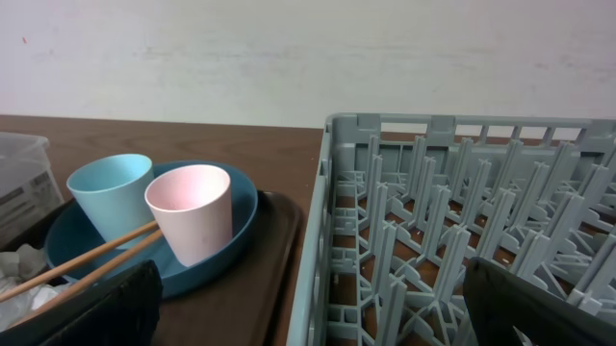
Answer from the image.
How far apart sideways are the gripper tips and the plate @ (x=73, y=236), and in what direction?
That's 0.232 meters to the left.

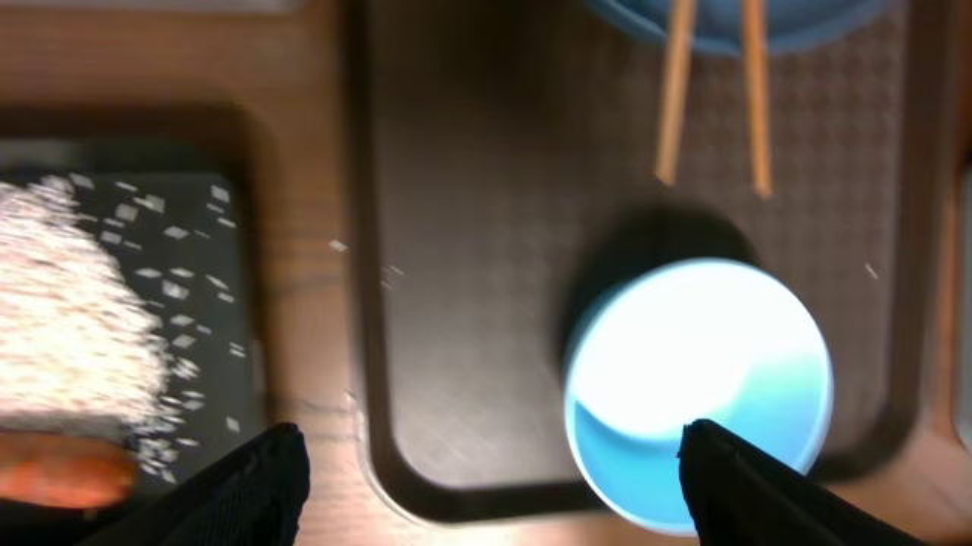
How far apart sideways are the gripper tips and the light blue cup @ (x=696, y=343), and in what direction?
That's 0.107 meters to the right.

